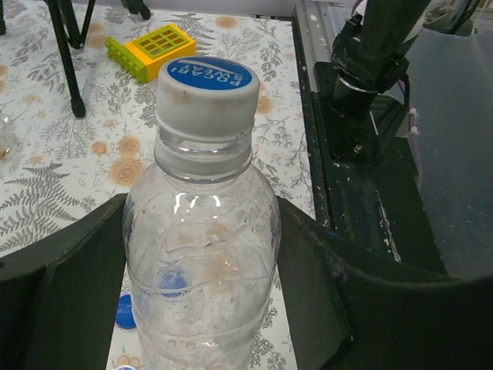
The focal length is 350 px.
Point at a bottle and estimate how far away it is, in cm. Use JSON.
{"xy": [201, 221], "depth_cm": 11.0}
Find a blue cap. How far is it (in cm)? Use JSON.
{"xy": [125, 319], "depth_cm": 32.6}
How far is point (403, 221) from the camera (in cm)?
41.6
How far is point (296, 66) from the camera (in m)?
0.576
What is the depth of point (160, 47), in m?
0.536
